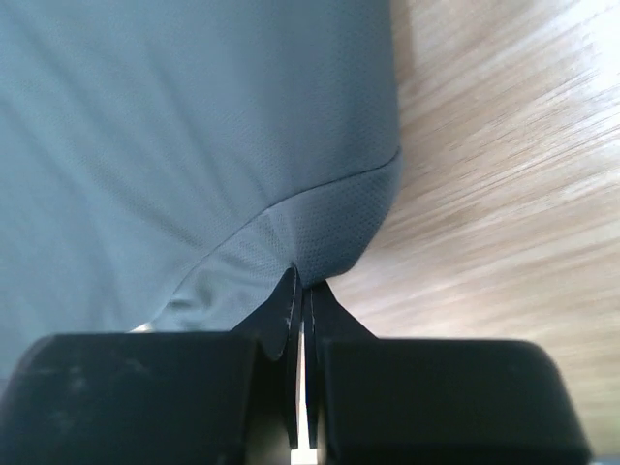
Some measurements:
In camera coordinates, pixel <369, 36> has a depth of 10.9 cm.
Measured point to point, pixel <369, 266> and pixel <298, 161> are 5.1 cm apart.
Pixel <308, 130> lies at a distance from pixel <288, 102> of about 1.1 cm.
